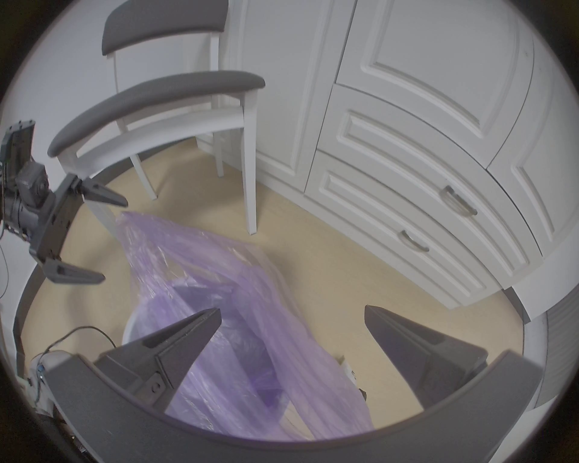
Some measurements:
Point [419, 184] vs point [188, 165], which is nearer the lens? point [419, 184]
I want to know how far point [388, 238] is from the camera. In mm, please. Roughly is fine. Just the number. 462
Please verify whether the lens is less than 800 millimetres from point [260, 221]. Yes.
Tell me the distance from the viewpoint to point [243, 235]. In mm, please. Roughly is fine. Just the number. 524
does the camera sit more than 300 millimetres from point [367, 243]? Yes.
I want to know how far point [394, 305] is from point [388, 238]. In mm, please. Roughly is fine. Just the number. 231
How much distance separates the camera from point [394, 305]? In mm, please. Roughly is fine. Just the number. 442
